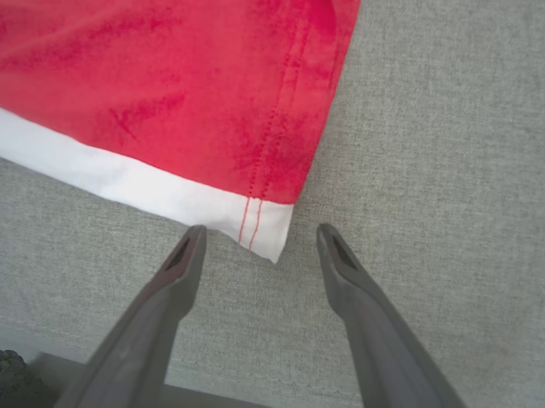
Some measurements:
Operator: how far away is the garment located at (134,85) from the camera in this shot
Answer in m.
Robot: ~0.114 metres
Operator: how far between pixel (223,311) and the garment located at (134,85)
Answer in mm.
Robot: ~101 millimetres
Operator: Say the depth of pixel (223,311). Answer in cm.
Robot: ~11.3 centimetres
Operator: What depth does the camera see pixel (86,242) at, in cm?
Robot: ~11.8 centimetres
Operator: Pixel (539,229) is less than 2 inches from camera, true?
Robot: no
